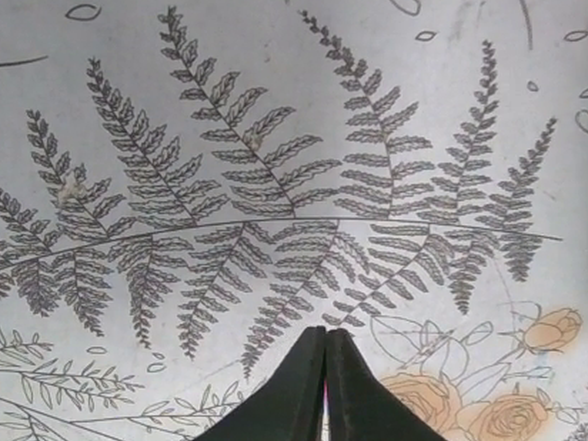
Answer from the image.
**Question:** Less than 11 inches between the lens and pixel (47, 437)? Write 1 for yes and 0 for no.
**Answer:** 1

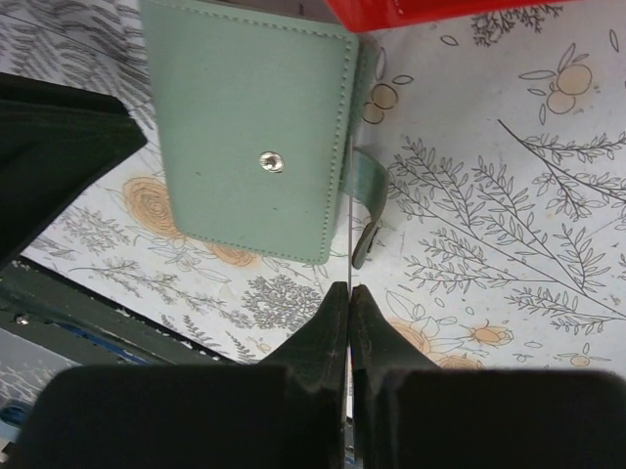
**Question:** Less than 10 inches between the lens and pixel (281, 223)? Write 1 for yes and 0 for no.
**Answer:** 1

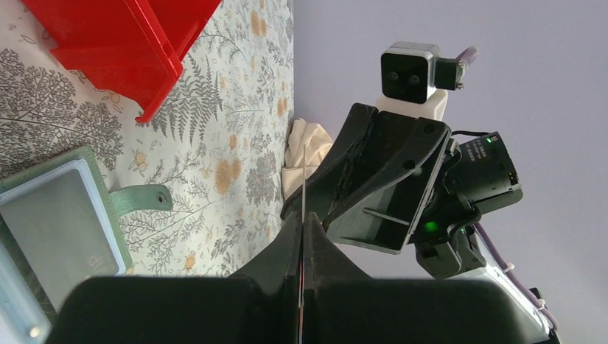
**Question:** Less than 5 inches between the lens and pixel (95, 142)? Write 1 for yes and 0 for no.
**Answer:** 0

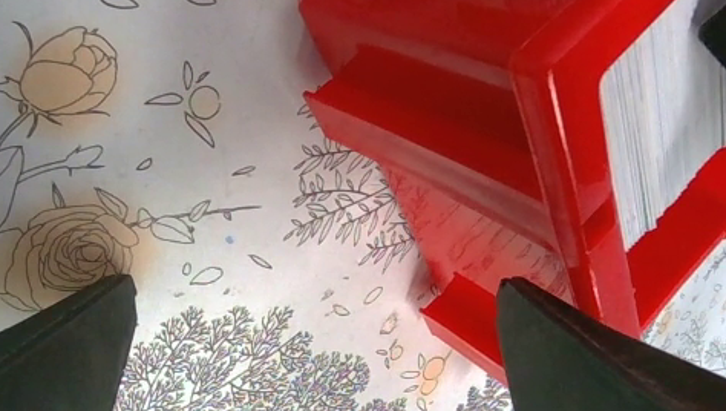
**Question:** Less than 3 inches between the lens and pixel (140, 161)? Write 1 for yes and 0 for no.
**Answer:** 0

